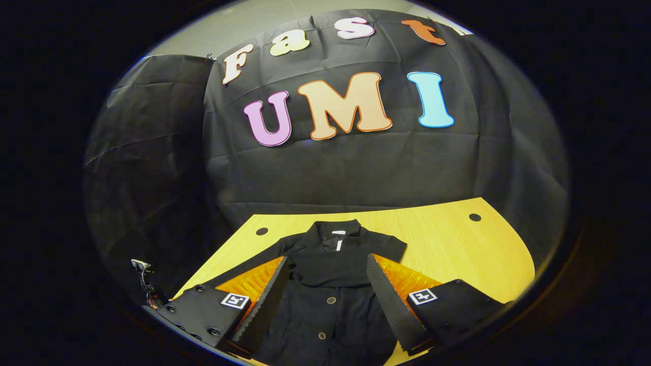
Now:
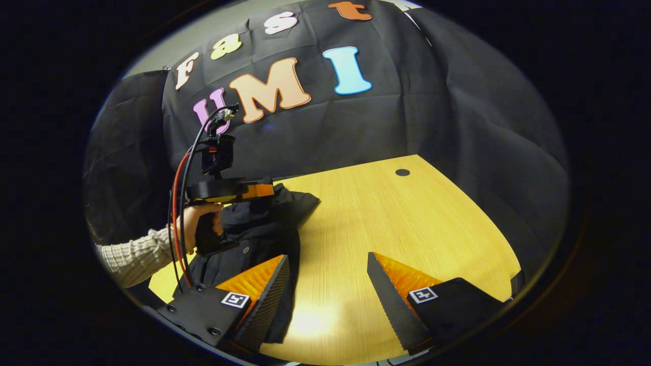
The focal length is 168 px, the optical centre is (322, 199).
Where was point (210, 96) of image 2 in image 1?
[269, 99]
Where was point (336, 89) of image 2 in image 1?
[420, 120]
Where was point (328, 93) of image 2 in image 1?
[411, 123]
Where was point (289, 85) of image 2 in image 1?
[371, 104]
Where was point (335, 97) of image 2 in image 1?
[417, 128]
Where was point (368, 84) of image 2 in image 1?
[451, 119]
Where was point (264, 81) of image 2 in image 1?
[342, 94]
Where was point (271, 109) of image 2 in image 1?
[347, 128]
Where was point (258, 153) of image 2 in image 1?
[321, 176]
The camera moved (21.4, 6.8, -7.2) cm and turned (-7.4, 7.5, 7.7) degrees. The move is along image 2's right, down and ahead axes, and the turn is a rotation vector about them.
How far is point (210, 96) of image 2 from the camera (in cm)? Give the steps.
In image 1: (269, 99)
Lens distortion: too large to triangulate
Depth by eye ≈ 60.1 cm
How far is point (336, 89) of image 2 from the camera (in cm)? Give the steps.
In image 1: (420, 120)
Lens distortion: too large to triangulate
Depth by eye ≈ 59.4 cm
